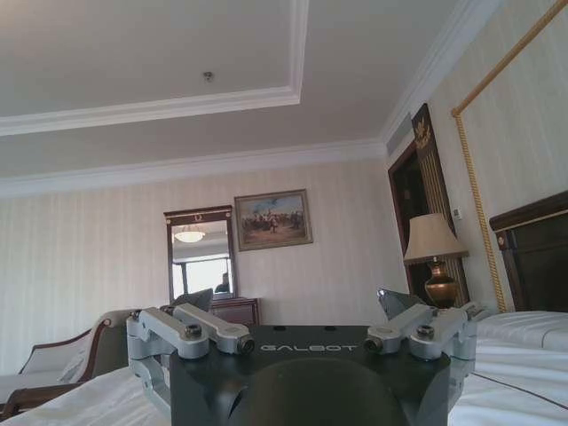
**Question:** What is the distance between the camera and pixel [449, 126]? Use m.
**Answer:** 2.37 metres

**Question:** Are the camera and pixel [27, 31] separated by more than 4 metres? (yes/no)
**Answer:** no

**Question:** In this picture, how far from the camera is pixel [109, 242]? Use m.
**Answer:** 3.58 metres

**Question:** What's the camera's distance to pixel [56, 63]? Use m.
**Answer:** 2.29 metres

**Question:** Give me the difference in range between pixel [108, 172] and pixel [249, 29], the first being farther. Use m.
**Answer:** 1.54 metres

